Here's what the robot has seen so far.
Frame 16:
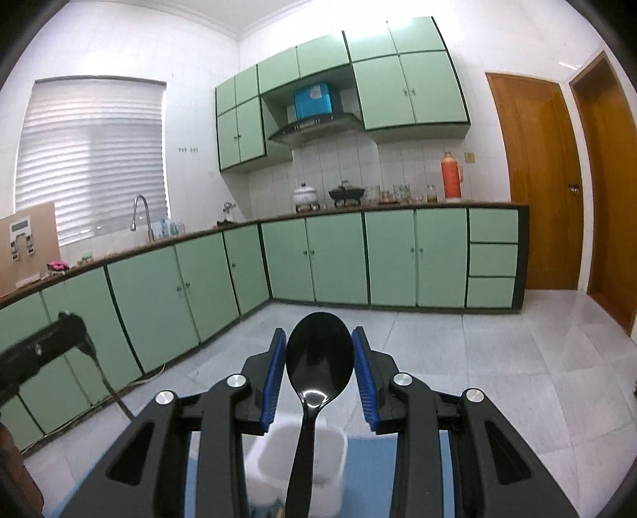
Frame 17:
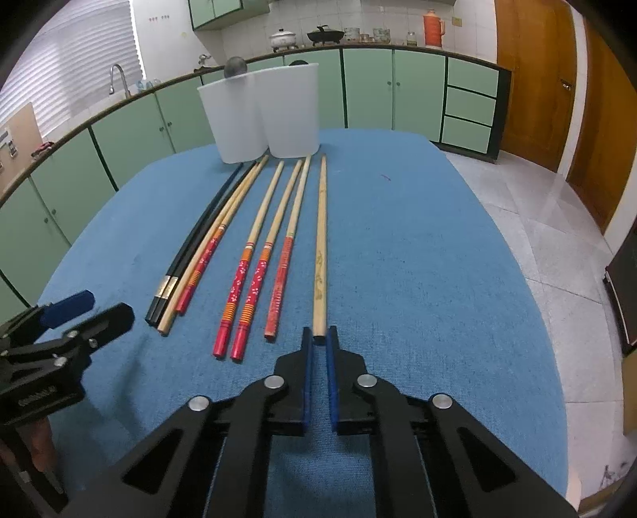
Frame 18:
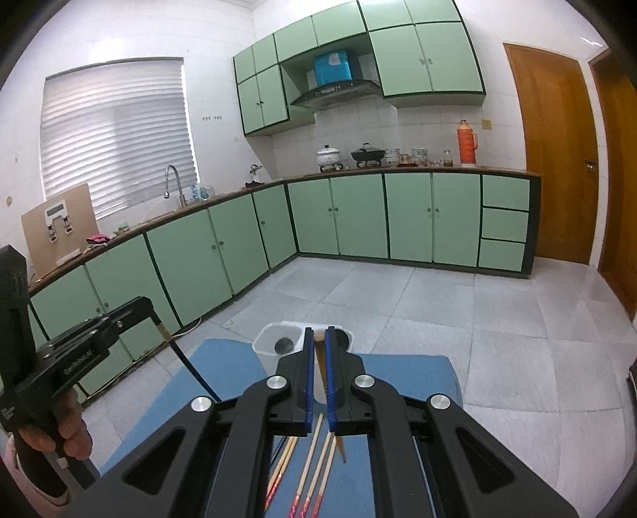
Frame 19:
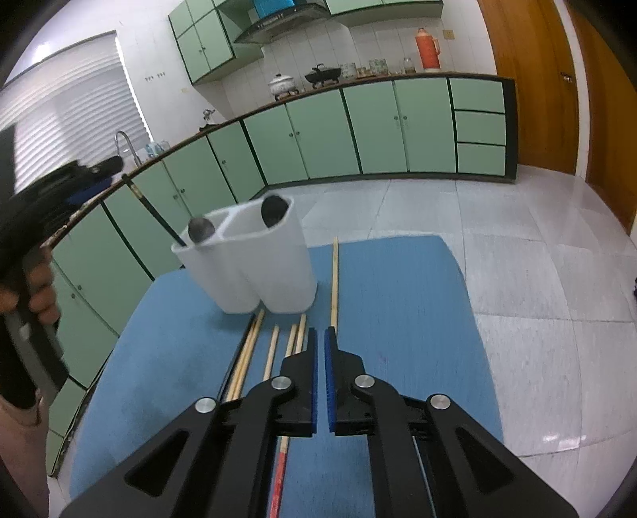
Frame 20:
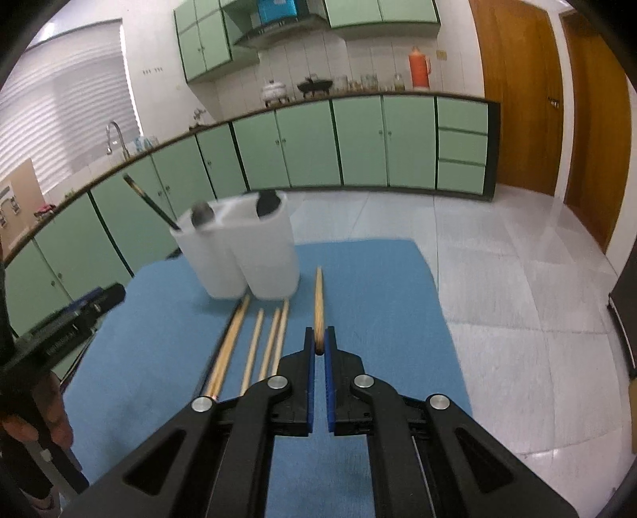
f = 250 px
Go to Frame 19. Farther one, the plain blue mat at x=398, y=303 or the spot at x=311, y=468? plain blue mat at x=398, y=303
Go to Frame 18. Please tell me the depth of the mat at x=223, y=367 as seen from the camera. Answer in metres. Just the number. 0.49
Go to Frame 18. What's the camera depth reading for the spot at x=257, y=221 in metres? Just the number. 1.94
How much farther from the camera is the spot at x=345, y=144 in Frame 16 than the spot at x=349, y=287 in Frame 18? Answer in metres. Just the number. 0.33
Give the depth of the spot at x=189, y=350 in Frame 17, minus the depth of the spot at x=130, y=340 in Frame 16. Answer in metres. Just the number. -0.92
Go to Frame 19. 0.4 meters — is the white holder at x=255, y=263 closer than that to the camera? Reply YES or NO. YES
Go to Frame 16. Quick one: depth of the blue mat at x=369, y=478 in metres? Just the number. 0.22
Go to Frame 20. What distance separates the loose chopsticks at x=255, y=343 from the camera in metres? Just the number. 0.27
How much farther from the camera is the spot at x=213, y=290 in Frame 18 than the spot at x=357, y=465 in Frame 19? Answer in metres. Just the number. 1.49
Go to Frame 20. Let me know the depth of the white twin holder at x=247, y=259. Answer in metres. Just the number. 0.28
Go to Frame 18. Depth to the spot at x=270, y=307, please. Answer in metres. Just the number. 1.67
